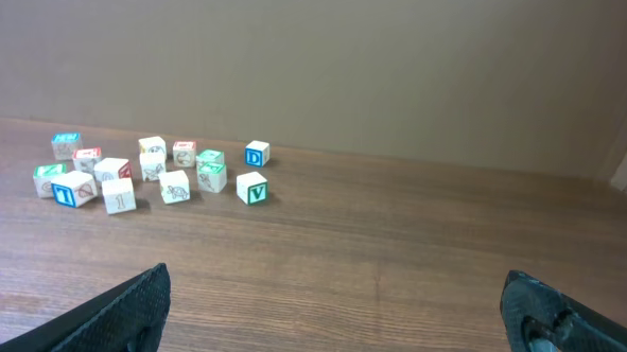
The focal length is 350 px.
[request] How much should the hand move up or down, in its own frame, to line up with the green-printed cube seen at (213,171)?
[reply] Go 13.0 centimetres down.
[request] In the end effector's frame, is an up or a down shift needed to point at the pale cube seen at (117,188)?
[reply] The gripper should go down.
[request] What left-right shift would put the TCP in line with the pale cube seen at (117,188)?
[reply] Something like 25.7 centimetres left.
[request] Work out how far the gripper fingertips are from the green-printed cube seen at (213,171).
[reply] 39.3 centimetres, roughly.
